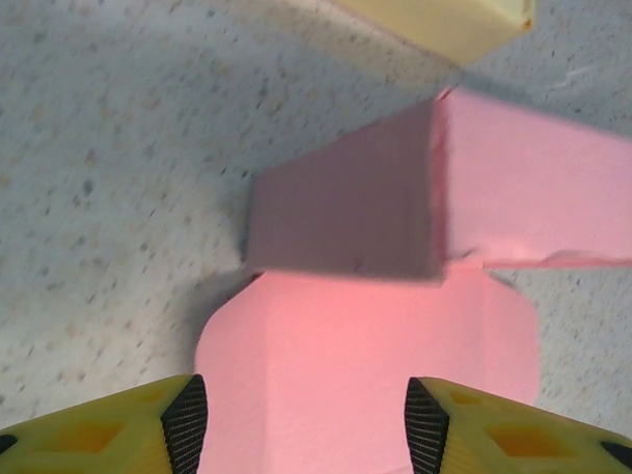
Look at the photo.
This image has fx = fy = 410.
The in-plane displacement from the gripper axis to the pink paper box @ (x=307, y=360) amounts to 0.001 meters right and 0.056 meters down.
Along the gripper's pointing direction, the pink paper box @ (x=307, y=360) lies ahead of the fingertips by 0.073 meters.
